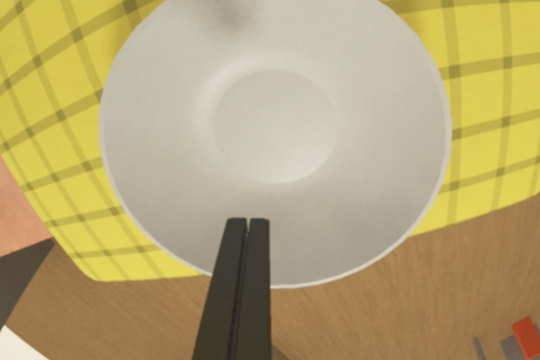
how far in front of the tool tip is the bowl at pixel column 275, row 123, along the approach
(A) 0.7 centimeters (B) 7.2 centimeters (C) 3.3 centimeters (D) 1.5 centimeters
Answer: (B)
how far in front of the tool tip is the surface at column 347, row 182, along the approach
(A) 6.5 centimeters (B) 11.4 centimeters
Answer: (A)
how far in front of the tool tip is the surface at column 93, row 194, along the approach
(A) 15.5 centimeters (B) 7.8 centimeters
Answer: (B)
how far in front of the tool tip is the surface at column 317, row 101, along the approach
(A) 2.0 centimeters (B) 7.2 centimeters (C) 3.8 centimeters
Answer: (B)
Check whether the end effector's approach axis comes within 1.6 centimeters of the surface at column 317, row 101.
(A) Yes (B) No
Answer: (B)
